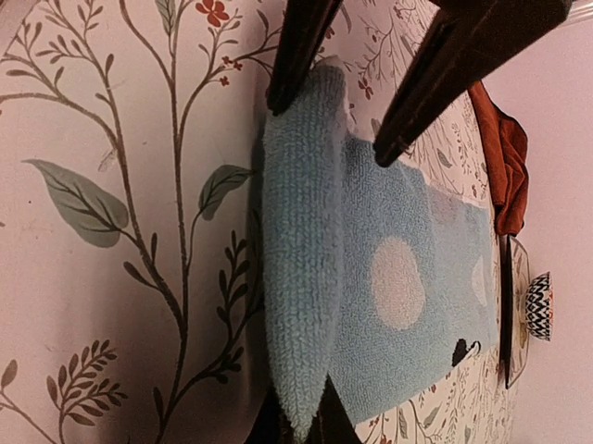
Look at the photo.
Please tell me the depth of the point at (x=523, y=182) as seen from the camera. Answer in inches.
~17.2 in
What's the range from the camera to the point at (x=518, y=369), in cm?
~36.7 cm
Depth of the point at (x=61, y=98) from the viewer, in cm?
~6.8 cm
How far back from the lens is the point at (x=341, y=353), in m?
~0.117 m
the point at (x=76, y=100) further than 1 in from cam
Yes
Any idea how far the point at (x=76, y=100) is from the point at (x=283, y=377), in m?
~0.096 m
